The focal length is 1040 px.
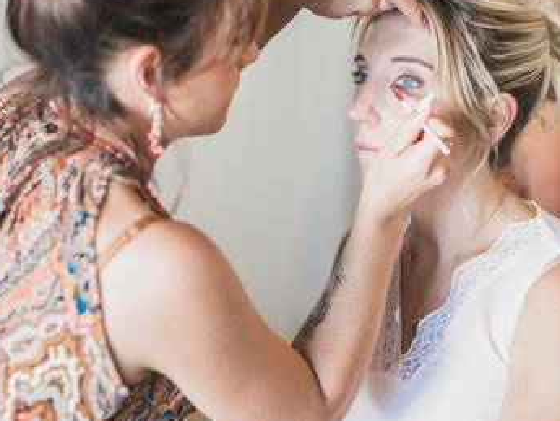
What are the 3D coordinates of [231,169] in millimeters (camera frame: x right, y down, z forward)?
(-140, -116, 2966)

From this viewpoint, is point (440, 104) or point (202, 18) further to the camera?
point (440, 104)

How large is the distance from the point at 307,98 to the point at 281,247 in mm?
448

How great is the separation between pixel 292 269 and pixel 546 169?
3.95ft

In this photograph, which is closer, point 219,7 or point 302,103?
point 219,7

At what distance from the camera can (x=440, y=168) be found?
3.68 feet

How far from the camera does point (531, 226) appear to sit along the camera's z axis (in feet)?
4.44

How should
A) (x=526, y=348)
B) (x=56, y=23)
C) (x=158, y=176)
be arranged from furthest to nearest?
1. (x=158, y=176)
2. (x=526, y=348)
3. (x=56, y=23)

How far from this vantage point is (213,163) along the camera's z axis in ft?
9.63

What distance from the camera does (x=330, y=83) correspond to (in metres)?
3.07

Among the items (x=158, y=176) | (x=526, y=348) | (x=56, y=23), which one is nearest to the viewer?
(x=56, y=23)

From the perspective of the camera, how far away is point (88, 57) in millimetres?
960

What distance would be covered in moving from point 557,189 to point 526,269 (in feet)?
2.61

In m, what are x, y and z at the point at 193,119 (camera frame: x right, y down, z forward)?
(-0.08, -0.09, 1.01)

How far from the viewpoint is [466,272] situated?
138 centimetres

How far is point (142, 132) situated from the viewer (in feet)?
3.32

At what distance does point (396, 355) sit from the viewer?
142 centimetres

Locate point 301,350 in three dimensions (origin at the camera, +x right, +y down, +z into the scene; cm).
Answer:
(2, 15, 110)

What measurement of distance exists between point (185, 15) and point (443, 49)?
1.79 feet

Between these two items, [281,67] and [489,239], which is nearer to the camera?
[489,239]

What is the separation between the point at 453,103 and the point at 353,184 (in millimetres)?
1819

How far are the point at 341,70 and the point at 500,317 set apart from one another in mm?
1866

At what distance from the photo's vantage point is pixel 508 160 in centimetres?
153
